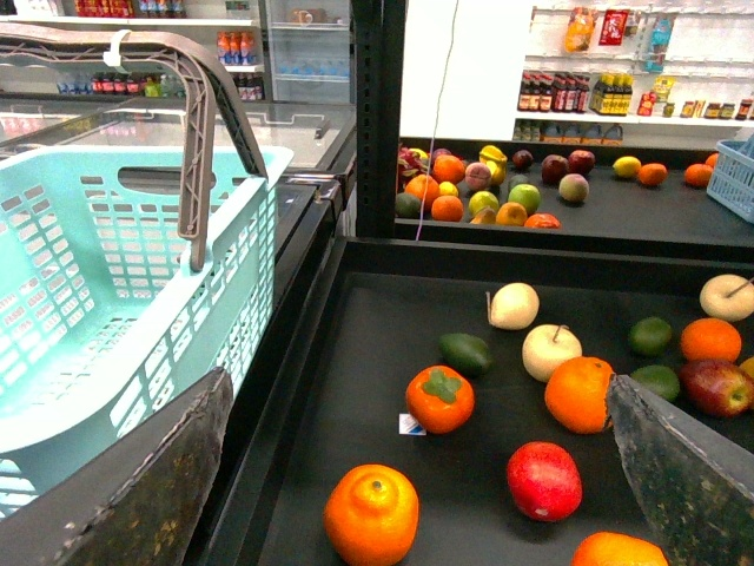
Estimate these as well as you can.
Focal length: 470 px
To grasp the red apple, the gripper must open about 76 mm.
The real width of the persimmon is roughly 83 mm.
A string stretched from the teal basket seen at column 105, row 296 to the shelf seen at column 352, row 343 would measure 365 mm.
